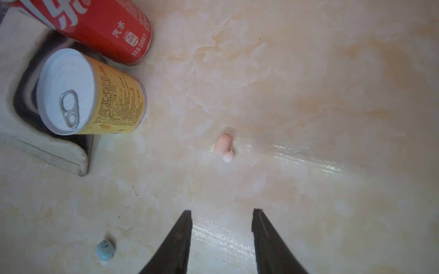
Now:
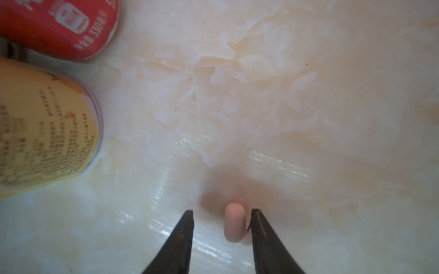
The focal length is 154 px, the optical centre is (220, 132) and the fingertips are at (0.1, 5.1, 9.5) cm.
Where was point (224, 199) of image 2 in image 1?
[217, 131]
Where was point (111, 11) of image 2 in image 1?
[147, 33]
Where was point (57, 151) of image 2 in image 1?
[127, 105]
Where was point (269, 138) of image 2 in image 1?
[241, 88]
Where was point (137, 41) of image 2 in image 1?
[161, 47]
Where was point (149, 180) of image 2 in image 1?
[173, 126]
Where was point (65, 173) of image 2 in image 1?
[129, 123]
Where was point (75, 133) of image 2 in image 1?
[134, 98]
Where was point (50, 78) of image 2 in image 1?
[122, 72]
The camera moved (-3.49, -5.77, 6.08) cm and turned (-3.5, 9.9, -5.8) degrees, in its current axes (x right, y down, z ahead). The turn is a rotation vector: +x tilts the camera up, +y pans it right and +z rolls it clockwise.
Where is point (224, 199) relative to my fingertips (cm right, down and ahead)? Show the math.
In image 1: (217, 131)
Lens distortion: small
With the camera's turn undone = (217, 131) rotated by (3.5, -9.9, 5.8) degrees = (191, 120)
Disparity in y = 120 - 199 = -79 px
Pixels from centre = 120 - 132 = -12 px
Depth = (focal length × move down - pixels from centre × move ahead) / disparity = (154 × (-5.77) - (-12) × 6.08) / (-79) = (-888.58 - (-72.96)) / (-79) = -815.62 / (-79) = 10.3 cm
Right of the camera ≈ 0.3 cm
Down from the camera ≈ 4.2 cm
From the fingertips = (right, down, depth) - fingertips = (0.3, 4.2, 10.3) - (0.1, 5.1, 9.5) = (0.2, -0.9, 0.8) cm
Between the fingers? maybe
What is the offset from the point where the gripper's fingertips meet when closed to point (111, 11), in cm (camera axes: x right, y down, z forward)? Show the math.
In image 1: (147, 33)
Lens distortion: small, but non-square pixels can throw off triangulation
Estimated depth ≈ 9.2 cm
Right of the camera ≈ -6.6 cm
Down from the camera ≈ -6.8 cm
From the fingertips = (right, down, depth) - fingertips = (-6.6, -6.8, 9.2) - (0.1, 5.1, 9.5) = (-6.7, -11.9, -0.3) cm
Between the fingers? no
